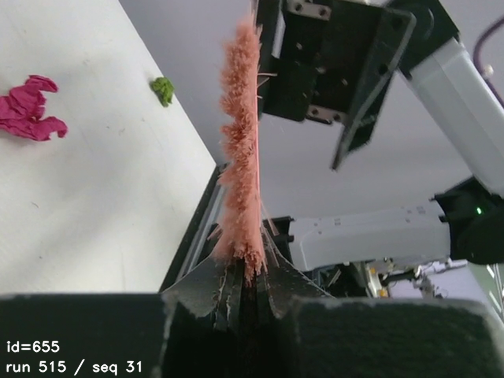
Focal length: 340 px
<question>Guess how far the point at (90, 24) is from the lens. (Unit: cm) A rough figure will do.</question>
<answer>48</answer>
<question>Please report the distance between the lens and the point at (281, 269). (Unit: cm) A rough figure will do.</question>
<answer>9</answer>
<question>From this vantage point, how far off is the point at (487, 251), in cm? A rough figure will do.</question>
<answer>38</answer>
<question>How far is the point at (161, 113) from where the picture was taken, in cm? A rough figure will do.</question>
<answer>58</answer>
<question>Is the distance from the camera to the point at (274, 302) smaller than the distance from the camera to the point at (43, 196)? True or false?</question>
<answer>True</answer>
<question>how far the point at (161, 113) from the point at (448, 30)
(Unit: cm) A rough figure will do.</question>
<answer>43</answer>
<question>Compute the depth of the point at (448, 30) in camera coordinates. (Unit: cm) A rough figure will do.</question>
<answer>31</answer>
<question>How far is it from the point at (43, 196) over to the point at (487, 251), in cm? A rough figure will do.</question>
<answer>47</answer>
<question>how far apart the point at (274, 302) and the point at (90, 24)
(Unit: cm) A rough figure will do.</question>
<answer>54</answer>
